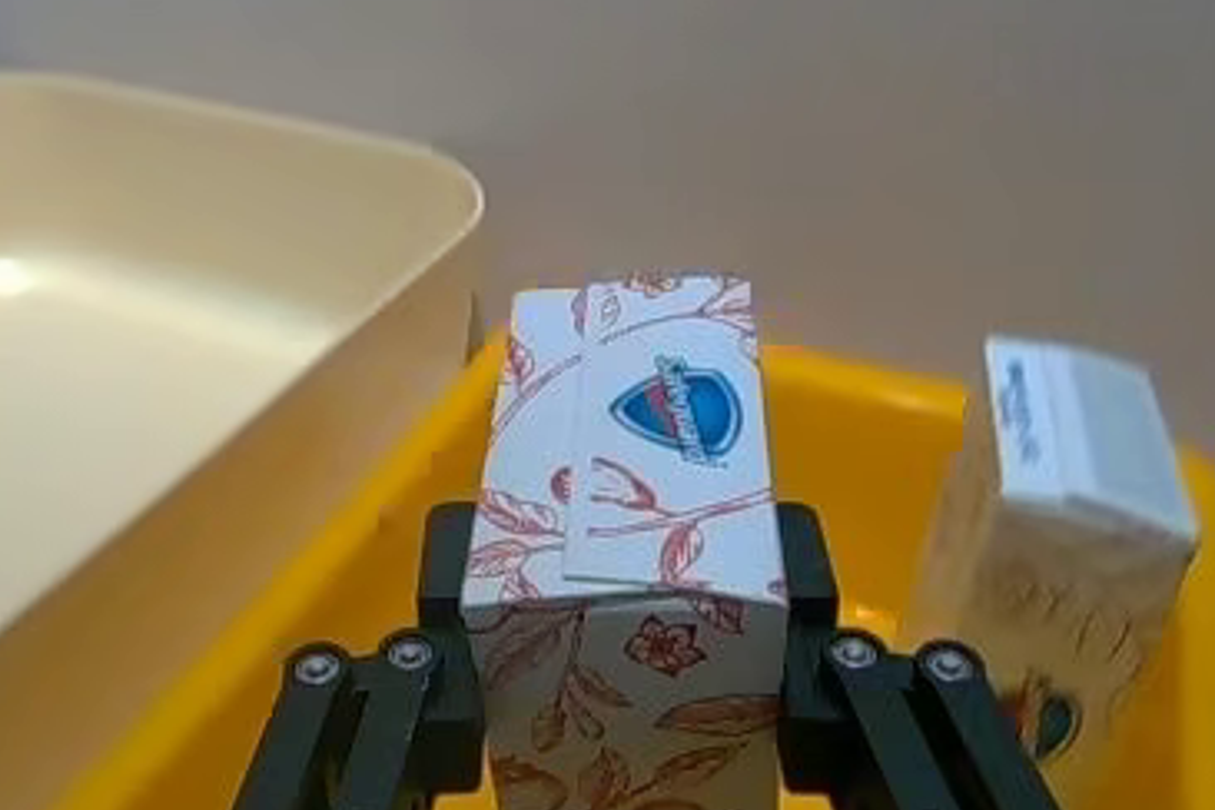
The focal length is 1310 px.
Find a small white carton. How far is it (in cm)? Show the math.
Position in the image: (622, 575)
Endpoints: (472, 551), (777, 546)
Size in the image = sqrt((777 - 472)^2 + (551 - 546)^2) = 305 px
Real size: about 3.5 cm
Distance = focal length * real size / size in the image = 1310 * 3.5 / 305 = 15.0 cm
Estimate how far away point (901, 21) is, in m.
0.361
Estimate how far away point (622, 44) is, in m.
0.398
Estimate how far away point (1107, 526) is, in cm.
23.3
